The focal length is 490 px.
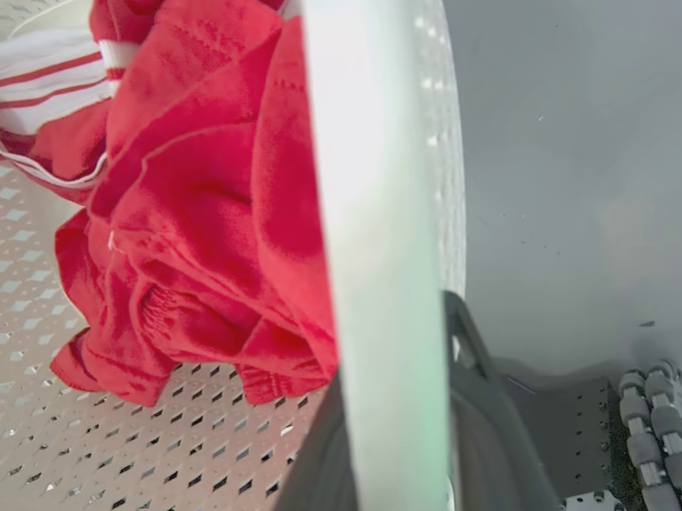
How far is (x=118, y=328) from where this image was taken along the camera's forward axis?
0.221 m

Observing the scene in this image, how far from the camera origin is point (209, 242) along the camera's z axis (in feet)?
0.574

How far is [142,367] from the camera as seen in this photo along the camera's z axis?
0.223 m

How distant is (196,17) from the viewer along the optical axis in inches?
6.82

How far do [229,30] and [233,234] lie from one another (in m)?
0.066

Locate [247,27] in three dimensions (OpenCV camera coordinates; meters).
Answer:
(-0.030, -0.073, 0.167)

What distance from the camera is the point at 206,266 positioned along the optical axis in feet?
0.568

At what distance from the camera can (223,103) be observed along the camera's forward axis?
0.169 meters

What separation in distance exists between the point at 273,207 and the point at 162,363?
10.9 cm

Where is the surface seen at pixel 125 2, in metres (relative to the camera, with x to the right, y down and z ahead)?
(-0.076, -0.090, 0.188)

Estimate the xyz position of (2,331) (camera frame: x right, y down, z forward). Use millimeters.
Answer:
(-169, 39, 265)

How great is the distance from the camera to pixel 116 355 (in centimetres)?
22.3

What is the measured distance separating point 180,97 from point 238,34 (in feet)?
0.092

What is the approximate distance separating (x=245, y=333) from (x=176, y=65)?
9.9cm

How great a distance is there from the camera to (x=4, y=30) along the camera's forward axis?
0.258m

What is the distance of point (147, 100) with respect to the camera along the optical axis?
185 mm
